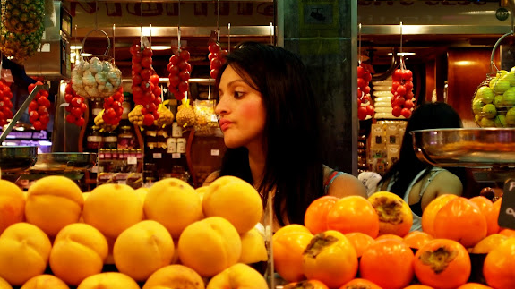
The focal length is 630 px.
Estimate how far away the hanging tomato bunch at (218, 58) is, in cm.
575.4
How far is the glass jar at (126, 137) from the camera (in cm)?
882.0
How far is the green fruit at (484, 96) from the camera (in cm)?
381.1
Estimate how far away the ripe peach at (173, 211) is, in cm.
117.3
